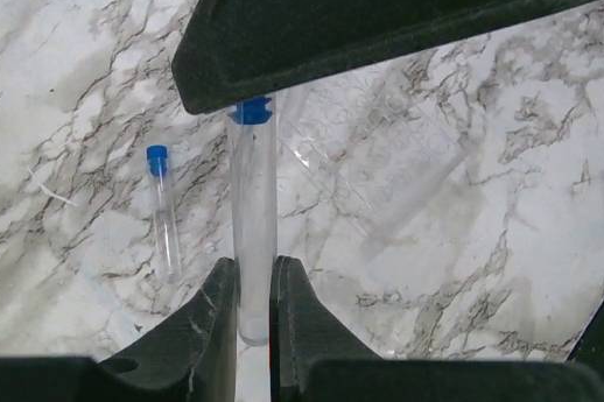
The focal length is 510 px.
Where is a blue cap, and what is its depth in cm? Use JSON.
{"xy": [155, 150], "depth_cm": 30.7}
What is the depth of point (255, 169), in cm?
13.5
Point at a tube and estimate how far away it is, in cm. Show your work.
Position in the image: (162, 183)
Opposite edges: (158, 144), (169, 282)
Size in the image = √((169 - 158)² + (282 - 144)²) = 138 px
Physical size ≈ 8.4 cm
Depth = focal length × physical size / size in the image = 510 × 8.4 / 138 = 31.0 cm
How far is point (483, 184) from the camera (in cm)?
35.6
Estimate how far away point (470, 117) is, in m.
0.371
